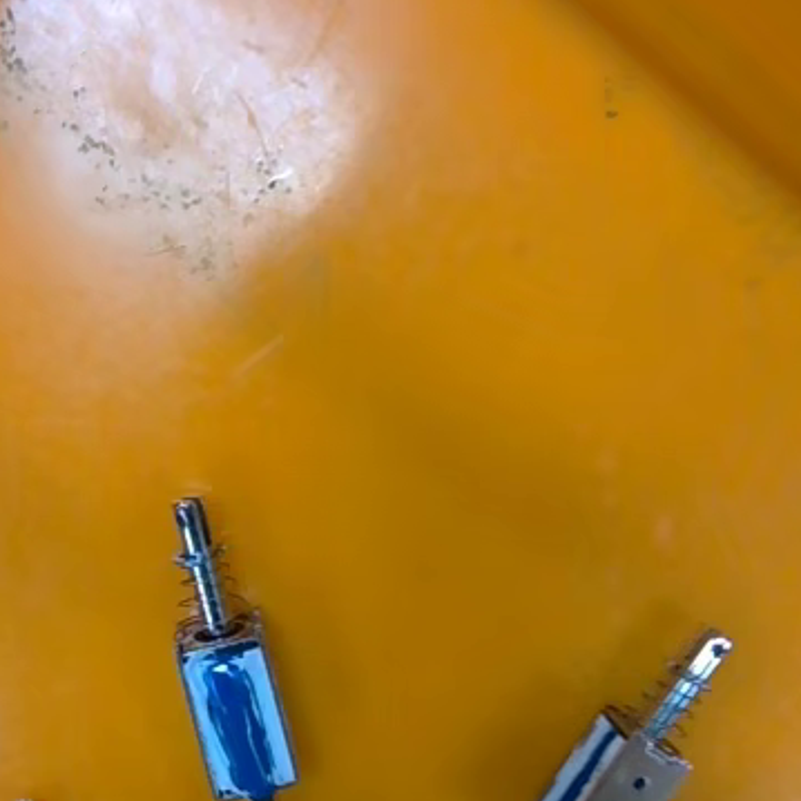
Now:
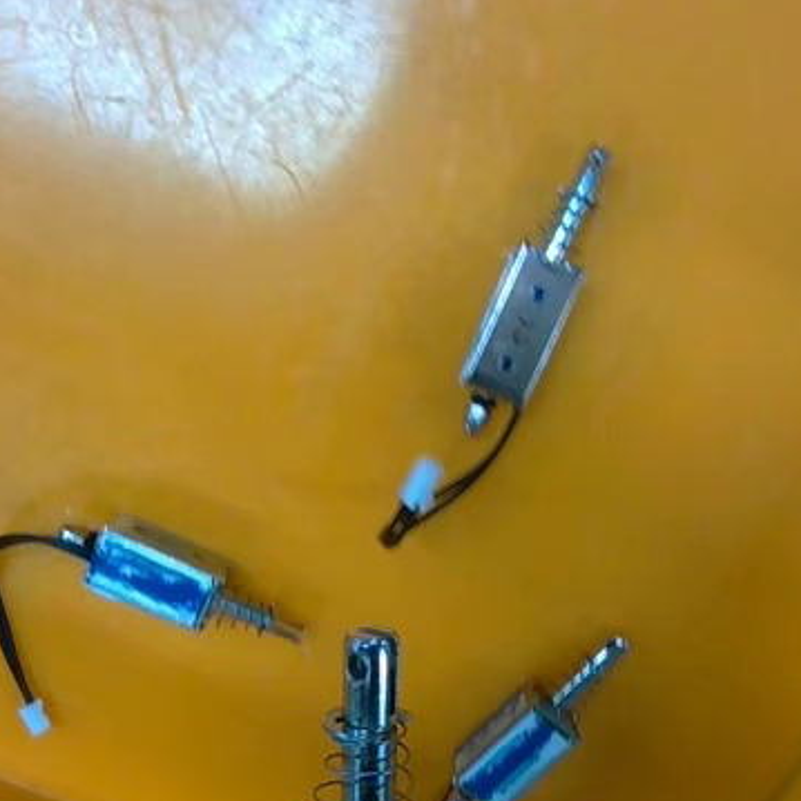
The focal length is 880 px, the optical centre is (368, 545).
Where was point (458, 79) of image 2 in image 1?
[584, 531]
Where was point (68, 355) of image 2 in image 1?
[80, 739]
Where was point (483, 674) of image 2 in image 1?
out of view
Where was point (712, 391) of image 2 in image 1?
out of view
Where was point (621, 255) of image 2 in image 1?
[714, 725]
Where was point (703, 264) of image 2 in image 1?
[793, 745]
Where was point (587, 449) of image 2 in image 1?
out of view
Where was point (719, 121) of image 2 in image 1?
out of view
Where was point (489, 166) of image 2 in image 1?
[598, 620]
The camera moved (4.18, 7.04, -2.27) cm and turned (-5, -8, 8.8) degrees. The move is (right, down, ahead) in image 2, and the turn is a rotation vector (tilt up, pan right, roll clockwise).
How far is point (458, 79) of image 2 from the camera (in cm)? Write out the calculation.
In image 1: (584, 531)
Lens distortion: small
Corrected for the turn = (584, 531) rotated by (5, 8, -8.8) degrees = (710, 407)
Parallax in y = 407 - 79 = 328 px
Pixels from centre = 407 - 545 = -138 px
Depth = (focal length · move down - pixels from centre · move ahead) / parallax = (880 · 7.04 - (-138) · (-2.27)) / 328 = (6195.2 - 313.26) / 328 = 5881.94 / 328 = 17.9 cm
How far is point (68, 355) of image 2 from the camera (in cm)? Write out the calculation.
In image 1: (80, 739)
Lens distortion: small
Corrected for the turn = (80, 739) rotated by (5, 8, -8.8) degrees = (239, 685)
Parallax in y = 685 - 355 = 330 px
Pixels from centre = 685 - 545 = 140 px
Depth = (focal length · move down - pixels from centre · move ahead) / parallax = (880 · 7.04 - 140 · (-2.27)) / 330 = (6195.2 - (-317.8)) / 330 = 6513 / 330 = 19.7 cm
